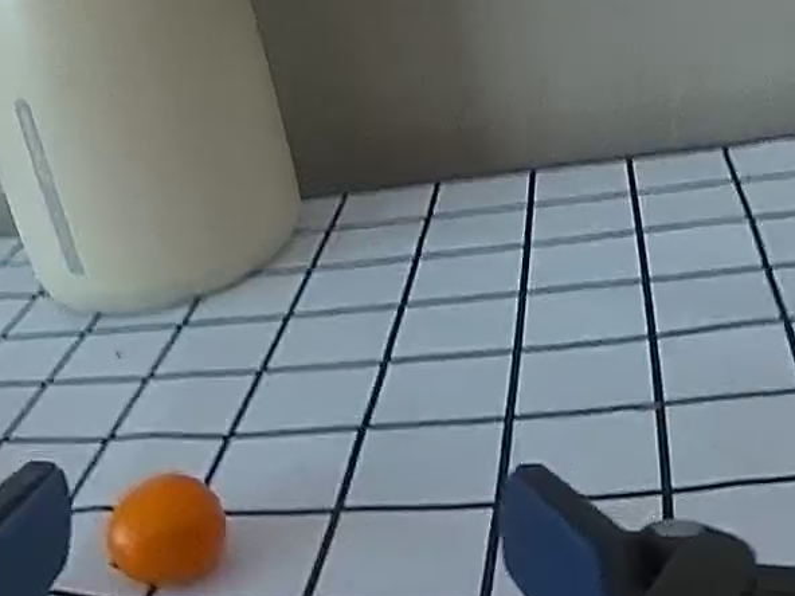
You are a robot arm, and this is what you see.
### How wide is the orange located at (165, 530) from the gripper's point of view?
3 cm

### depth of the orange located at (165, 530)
26 cm

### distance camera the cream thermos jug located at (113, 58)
40 cm

